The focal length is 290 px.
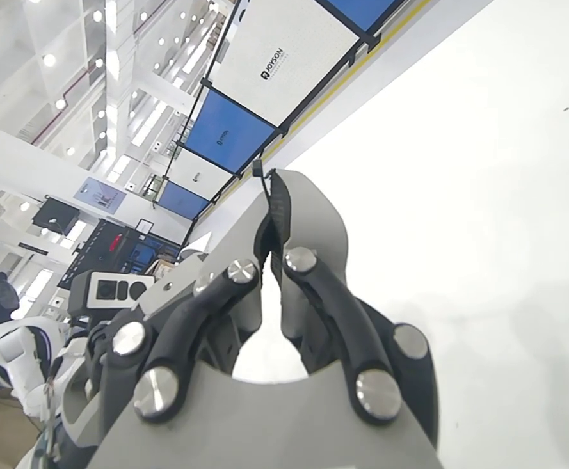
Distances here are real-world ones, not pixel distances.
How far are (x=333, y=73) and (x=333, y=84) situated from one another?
5.14 inches

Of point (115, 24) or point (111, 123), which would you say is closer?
point (115, 24)

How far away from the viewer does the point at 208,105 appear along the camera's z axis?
2.578m

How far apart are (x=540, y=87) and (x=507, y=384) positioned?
23.6cm

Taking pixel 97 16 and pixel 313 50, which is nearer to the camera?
pixel 313 50

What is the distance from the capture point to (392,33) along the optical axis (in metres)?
1.712

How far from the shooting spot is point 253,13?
1797mm

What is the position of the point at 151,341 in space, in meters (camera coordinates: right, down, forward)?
(-0.033, 0.026, 0.077)

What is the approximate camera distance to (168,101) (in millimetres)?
5110

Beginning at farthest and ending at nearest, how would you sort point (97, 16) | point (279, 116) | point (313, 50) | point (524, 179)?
point (97, 16) → point (279, 116) → point (313, 50) → point (524, 179)

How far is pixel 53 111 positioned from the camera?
426.3cm

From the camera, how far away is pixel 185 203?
4.149 meters

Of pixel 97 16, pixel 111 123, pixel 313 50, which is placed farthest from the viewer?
pixel 111 123

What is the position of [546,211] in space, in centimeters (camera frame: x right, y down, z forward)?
(18.5, -1.7, 19.6)

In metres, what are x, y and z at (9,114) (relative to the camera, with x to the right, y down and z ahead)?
(-3.659, -1.626, 3.680)

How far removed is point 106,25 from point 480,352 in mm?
5837

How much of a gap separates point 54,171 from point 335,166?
384.5cm

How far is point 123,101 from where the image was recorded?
491.8 cm

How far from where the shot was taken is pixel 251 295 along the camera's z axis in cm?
8.8

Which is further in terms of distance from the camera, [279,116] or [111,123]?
[111,123]

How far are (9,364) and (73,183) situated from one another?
9.250 feet

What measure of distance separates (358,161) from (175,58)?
19.902ft

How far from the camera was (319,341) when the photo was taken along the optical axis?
86 mm
